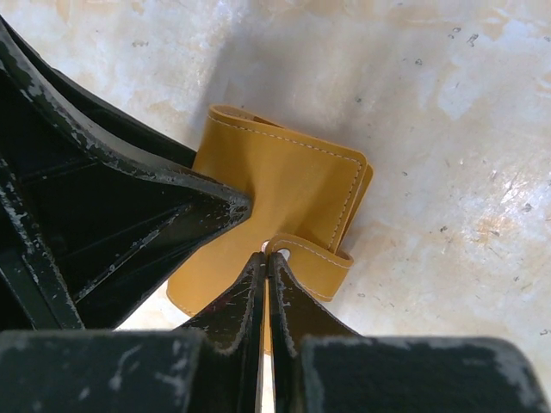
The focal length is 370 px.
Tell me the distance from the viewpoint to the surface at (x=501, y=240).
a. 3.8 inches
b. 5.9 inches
b
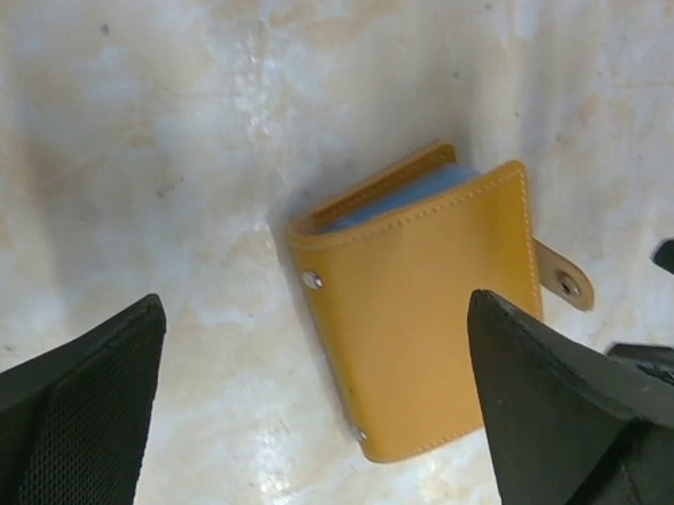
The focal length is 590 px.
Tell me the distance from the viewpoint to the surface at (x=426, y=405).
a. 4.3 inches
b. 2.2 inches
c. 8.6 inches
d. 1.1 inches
c
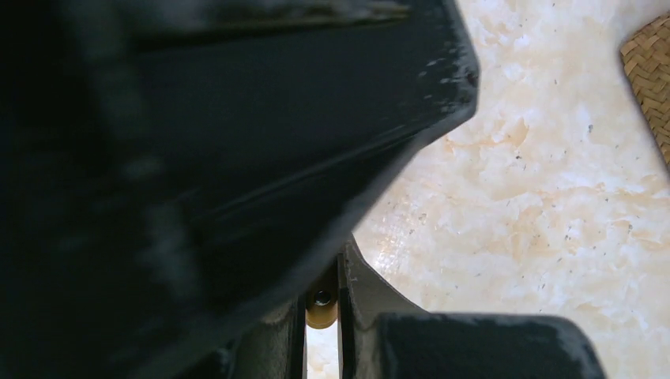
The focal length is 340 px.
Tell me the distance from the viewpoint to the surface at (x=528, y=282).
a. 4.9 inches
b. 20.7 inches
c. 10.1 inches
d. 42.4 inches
c
